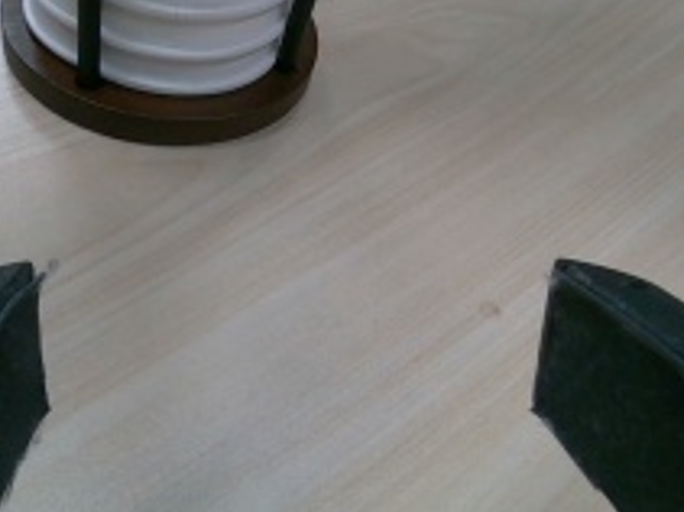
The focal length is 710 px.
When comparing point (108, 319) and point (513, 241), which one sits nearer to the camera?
point (108, 319)

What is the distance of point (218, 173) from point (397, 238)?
0.06 metres

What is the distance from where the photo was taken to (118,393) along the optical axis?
0.16 metres

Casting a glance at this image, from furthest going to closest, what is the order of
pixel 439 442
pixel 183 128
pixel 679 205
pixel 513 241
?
pixel 679 205
pixel 513 241
pixel 183 128
pixel 439 442

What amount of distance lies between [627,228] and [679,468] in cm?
18.0

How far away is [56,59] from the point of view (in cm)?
20.3

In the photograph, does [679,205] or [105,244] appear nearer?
[105,244]

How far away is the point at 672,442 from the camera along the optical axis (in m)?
0.08

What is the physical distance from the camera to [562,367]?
0.10 metres

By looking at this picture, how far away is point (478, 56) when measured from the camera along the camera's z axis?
29.1cm

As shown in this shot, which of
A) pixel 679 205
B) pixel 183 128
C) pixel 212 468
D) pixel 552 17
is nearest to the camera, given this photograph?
pixel 212 468

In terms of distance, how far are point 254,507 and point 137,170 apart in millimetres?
103

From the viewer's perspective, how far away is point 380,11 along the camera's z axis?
293 millimetres

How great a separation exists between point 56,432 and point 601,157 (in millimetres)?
210

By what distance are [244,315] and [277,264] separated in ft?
0.07

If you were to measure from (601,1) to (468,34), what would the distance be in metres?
0.09

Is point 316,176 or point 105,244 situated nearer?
point 105,244

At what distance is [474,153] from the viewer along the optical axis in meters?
0.25

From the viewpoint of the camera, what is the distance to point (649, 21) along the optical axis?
35.0 cm

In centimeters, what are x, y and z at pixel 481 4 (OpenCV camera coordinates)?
(5.8, -10.8, 31.8)

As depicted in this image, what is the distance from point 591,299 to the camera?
94mm

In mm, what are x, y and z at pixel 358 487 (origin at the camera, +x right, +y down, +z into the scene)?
(3, 53, 162)

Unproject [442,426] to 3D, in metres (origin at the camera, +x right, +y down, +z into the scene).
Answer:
(0.024, 0.042, 0.179)
